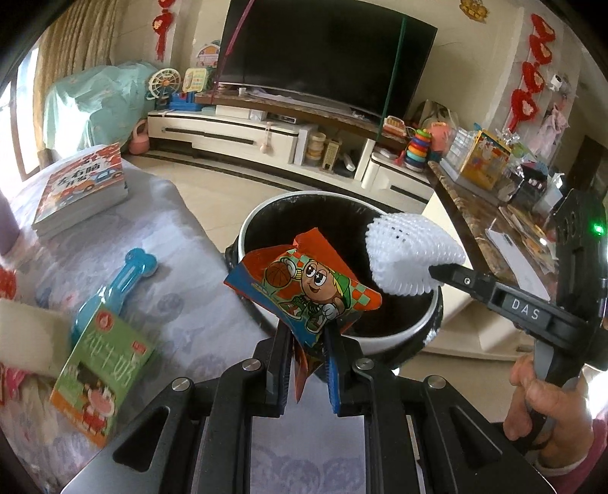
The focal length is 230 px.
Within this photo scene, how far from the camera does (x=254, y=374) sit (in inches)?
2.89

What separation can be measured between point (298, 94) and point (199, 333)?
4.505 feet

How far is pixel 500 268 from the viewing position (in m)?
0.401

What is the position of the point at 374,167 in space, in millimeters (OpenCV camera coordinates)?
(346, -495, 1136)

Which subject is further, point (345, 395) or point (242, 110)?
point (242, 110)

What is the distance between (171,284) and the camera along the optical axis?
0.175m

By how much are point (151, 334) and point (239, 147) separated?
4.299 ft

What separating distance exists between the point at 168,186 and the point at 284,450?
0.326 metres

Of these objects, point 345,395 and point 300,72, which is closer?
point 345,395

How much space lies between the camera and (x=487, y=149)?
1.895 feet

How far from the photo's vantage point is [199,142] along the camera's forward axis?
1.228m

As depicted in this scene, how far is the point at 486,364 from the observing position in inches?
28.19

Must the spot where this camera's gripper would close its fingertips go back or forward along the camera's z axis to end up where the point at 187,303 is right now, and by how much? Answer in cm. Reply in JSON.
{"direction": "forward", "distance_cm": 3.8}

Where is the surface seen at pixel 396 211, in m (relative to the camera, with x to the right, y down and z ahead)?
(0.504, -0.290, 1.257)

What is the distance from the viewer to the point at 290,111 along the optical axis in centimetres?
104.2

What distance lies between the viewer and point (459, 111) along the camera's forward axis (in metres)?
1.069

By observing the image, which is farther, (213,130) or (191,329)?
(213,130)

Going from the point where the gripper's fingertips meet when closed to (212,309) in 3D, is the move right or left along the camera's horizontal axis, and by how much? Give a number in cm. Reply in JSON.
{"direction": "left", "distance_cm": 7.2}

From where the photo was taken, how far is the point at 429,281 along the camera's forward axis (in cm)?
17.3

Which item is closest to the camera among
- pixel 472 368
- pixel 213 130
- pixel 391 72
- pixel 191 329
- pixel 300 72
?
pixel 191 329

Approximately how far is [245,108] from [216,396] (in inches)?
55.21

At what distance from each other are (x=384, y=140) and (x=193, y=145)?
1139mm

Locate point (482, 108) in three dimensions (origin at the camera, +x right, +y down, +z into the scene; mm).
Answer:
(1162, -1022, 991)

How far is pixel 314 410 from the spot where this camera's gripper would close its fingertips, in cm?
6.8

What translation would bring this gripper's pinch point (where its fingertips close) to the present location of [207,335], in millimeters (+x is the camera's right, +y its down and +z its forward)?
(-72, 18, 26)

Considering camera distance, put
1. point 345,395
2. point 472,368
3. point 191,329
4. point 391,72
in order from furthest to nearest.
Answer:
1. point 391,72
2. point 472,368
3. point 191,329
4. point 345,395

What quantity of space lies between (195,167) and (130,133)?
60.7 centimetres
